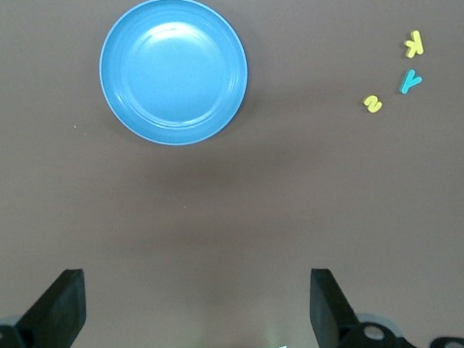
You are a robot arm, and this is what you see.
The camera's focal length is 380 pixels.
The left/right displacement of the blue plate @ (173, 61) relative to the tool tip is 6 centimetres left.
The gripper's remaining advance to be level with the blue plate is 37 centimetres.
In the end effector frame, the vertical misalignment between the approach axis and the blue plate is 13 centimetres up.
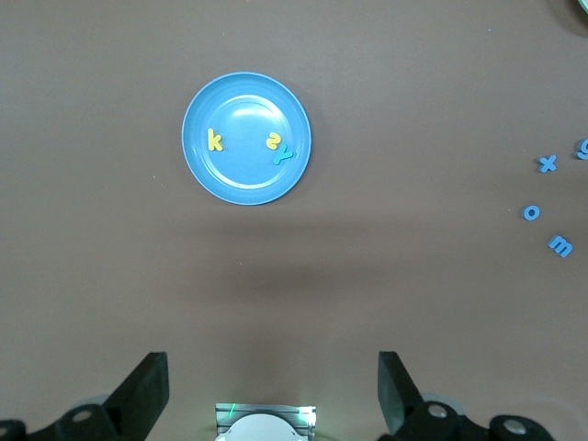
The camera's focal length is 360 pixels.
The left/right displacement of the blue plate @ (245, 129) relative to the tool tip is 7 centimetres left.
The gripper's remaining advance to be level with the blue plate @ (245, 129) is 41 centimetres.
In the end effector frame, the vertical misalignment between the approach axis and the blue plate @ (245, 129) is 18 centimetres up.
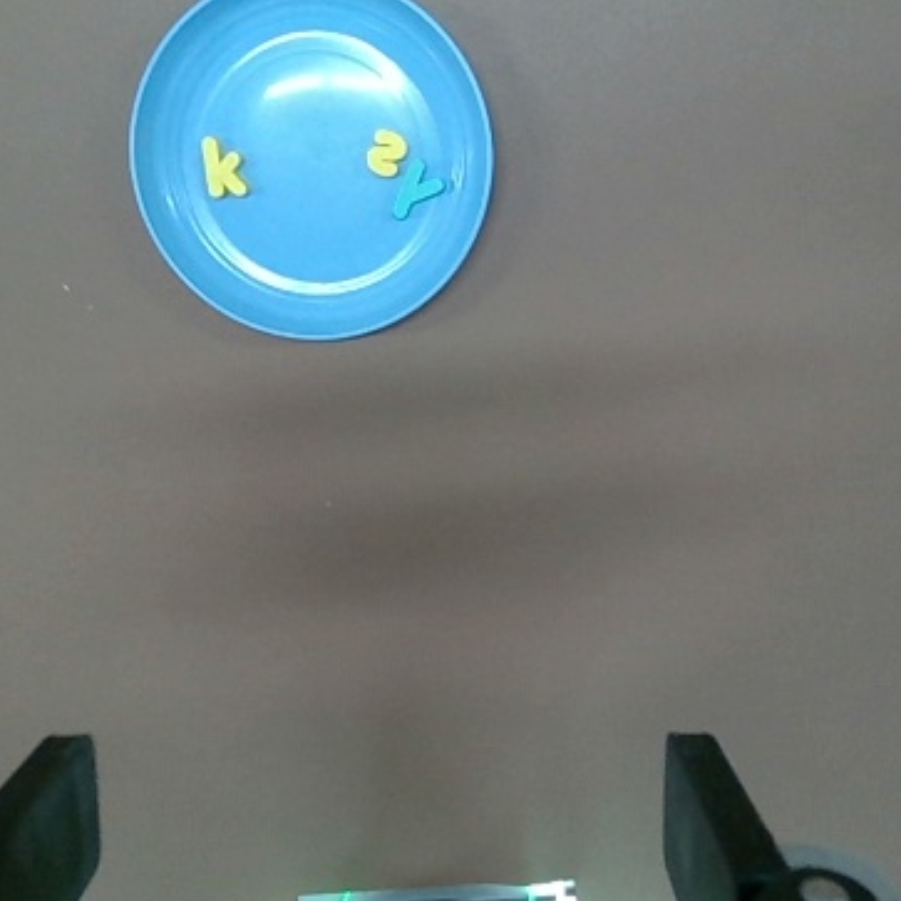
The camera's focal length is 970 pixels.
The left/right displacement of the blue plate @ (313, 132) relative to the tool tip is 6 centimetres left.
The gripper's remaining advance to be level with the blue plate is 39 centimetres.
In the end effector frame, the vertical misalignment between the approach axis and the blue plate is 17 centimetres up.
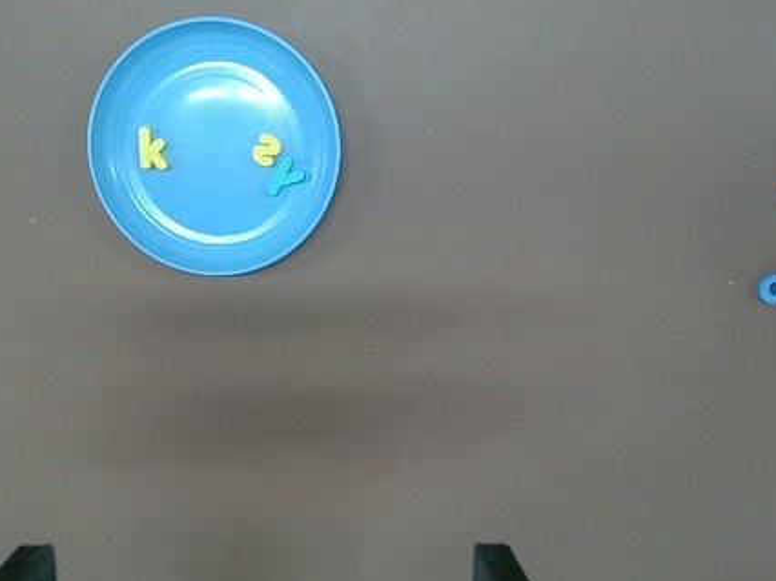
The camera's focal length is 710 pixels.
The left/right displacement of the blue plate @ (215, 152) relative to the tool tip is 7 centimetres left.
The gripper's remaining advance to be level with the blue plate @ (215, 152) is 42 centimetres.
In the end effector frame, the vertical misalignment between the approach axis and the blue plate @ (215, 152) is 14 centimetres up.
